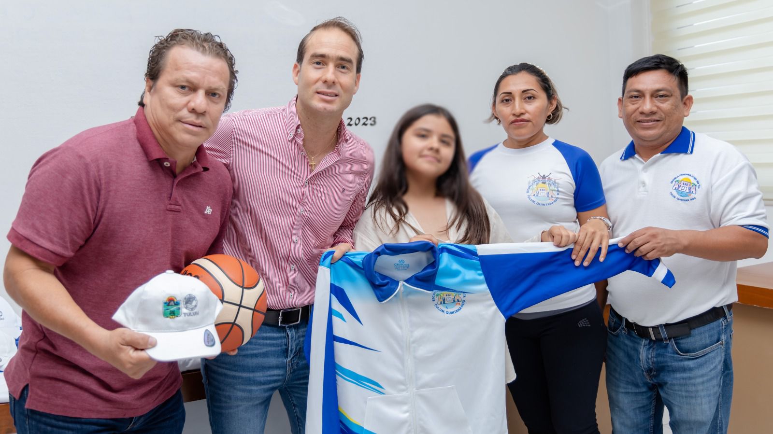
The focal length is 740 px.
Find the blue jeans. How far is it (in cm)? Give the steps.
Pixel: (70, 425)
Opposite edges: (13, 420), (185, 420)
Size in pixels = 185 - 13 = 172 px
Actual size ≈ 41.7 cm
Distance from the camera = focal length × actual size / size in pixels = 740 × 41.7 / 172 = 179.4 cm
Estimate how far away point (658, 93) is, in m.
2.257
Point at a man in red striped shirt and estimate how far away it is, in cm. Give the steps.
Pixel: (288, 221)
Opposite edges: (248, 431), (328, 20)
Size in pixels = √((328 - 248)² + (431 - 20)²) = 419 px
Actual size ≈ 119.8 cm
Distance from the camera = focal length × actual size / size in pixels = 740 × 119.8 / 419 = 211.6 cm
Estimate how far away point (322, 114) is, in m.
2.019
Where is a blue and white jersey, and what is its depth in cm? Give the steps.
Pixel: (429, 331)
Opposite edges: (308, 387), (658, 260)
Size in pixels = √((658 - 308)² + (387 - 260)²) = 372 px
Actual size ≈ 99.7 cm
Distance from the camera = focal length × actual size / size in pixels = 740 × 99.7 / 372 = 198.3 cm
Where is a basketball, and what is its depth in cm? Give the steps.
Pixel: (232, 297)
Opposite edges: (215, 255), (249, 340)
Size in pixels = √((249 - 215)² + (340 - 255)²) = 92 px
Actual size ≈ 22.9 cm
Distance from the camera = focal length × actual size / size in pixels = 740 × 22.9 / 92 = 184.2 cm
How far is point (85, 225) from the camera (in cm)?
167.8
